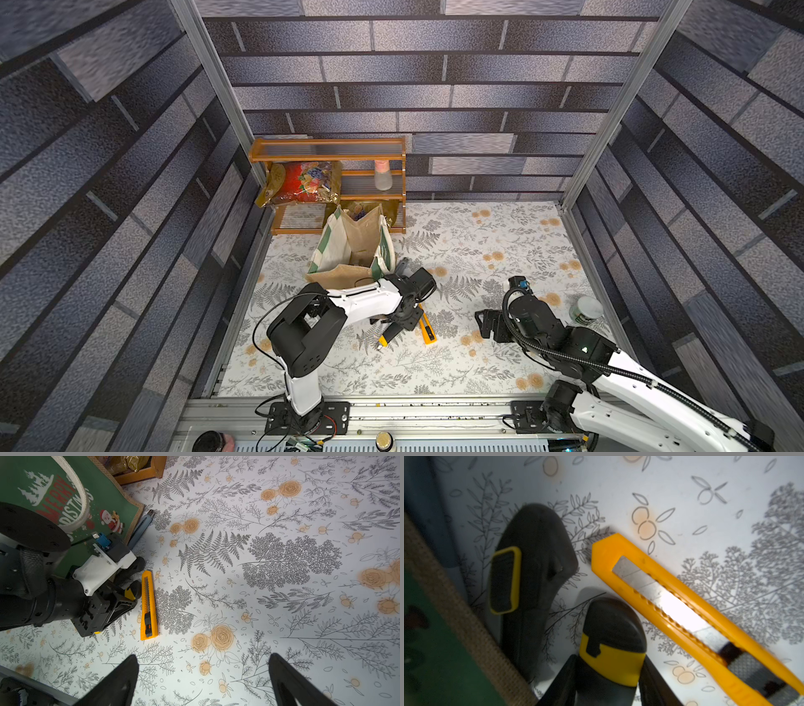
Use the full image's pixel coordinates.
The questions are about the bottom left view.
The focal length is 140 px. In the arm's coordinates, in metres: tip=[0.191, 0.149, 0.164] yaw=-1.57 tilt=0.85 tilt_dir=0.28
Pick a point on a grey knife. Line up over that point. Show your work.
Grey knife: pixel (141, 528)
Going straight down, the gripper lands at: (229, 646)
Error right in the image ~ -0.209 m
Error up in the image ~ 0.255 m
Image right, in the arm's axes = (cos(yaw), sin(yaw)) = (cos(-1.57), sin(-1.57)) = (0.001, -1.000)
Image up, in the arm's axes = (-sin(yaw), cos(yaw)) = (1.000, 0.001)
Move = error right * image right + error up * image up = -0.209 * (0.001, -1.000) + 0.255 * (1.000, 0.001) = (0.255, 0.209) m
New position = tip + move = (0.191, 0.149) + (0.255, 0.209) = (0.446, 0.358) m
Length of the move = sqrt(0.255**2 + 0.209**2) = 0.330 m
Lined up to begin with (within 0.02 m)? 0.330 >= 0.02, so no
